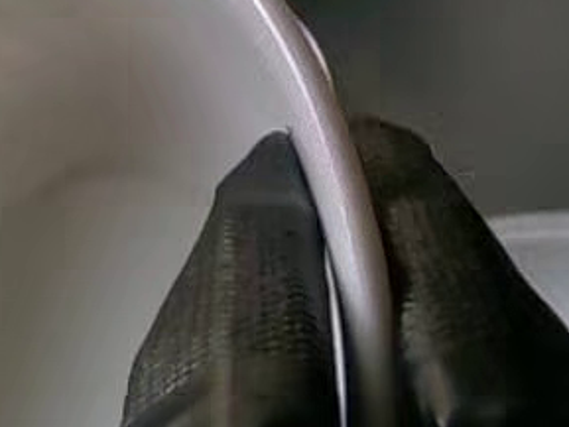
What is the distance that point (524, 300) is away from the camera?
0.219ft

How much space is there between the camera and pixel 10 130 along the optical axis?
0.149 meters

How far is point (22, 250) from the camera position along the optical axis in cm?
15.5

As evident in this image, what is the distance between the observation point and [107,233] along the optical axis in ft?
0.478

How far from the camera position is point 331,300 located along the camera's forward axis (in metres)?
0.069

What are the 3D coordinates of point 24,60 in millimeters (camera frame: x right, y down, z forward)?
(-46, -27, 139)

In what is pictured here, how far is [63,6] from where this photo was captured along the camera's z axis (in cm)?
12.6

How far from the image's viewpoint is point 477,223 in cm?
7.3

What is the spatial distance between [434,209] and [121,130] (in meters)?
0.080

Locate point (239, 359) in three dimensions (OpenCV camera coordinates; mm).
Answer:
(-3, 10, 61)

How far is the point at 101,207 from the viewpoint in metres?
0.146

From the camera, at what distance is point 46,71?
13.9 centimetres

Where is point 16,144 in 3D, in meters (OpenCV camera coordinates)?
(-0.051, -0.013, 0.150)
